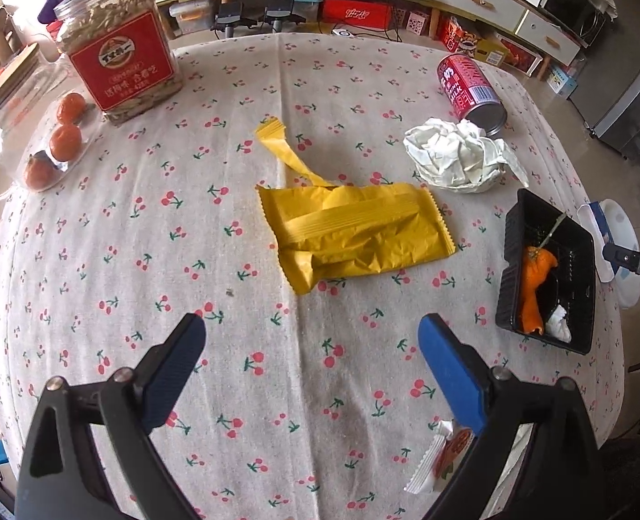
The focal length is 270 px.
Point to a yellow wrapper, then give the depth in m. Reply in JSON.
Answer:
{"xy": [354, 233], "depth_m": 0.161}

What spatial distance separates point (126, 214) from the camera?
0.543ft

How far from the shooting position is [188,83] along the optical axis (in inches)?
8.22

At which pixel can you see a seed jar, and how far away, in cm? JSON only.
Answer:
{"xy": [120, 51], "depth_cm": 12.5}

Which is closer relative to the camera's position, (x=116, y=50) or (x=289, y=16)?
(x=116, y=50)

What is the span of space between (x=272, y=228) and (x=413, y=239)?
0.091 m

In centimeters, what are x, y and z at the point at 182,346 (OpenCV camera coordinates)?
(-4.9, 3.2, 8.7)

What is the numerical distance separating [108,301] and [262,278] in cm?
11.3

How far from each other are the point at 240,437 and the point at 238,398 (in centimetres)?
2.6

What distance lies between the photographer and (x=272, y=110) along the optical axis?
0.200 metres

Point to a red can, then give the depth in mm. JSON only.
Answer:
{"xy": [469, 84], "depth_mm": 187}

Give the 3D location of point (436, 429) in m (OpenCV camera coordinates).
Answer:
(0.077, 0.114, 0.145)

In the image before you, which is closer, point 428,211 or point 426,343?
point 426,343

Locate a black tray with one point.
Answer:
[547, 273]

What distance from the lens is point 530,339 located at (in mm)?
167

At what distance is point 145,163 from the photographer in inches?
7.04

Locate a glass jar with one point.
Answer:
(6, 108)

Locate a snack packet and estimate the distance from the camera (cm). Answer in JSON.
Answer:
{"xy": [438, 461], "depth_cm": 12.2}

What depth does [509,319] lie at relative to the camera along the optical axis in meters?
0.145

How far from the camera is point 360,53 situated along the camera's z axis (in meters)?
0.243

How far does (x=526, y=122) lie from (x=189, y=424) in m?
0.453

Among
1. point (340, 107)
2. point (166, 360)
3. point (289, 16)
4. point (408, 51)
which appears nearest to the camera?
point (166, 360)

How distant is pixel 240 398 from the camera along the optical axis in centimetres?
14.0
